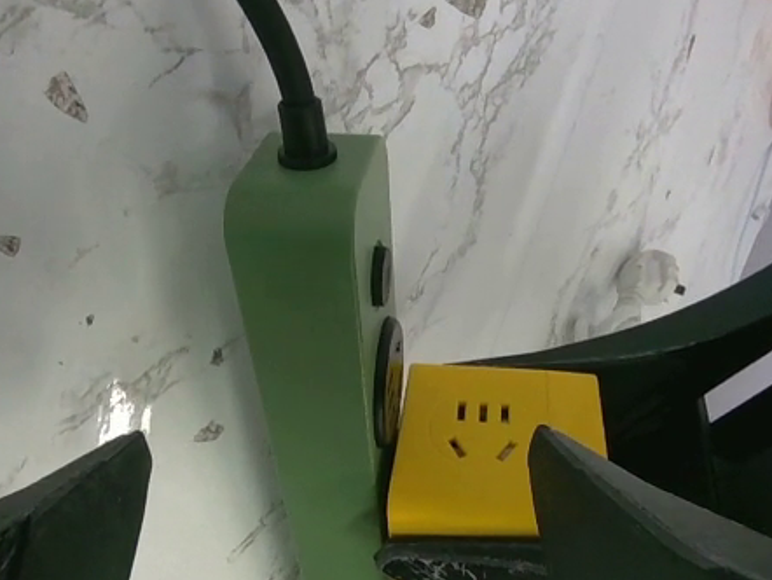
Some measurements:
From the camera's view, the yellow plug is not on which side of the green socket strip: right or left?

Left

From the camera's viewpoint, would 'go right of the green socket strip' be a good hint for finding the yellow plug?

Yes

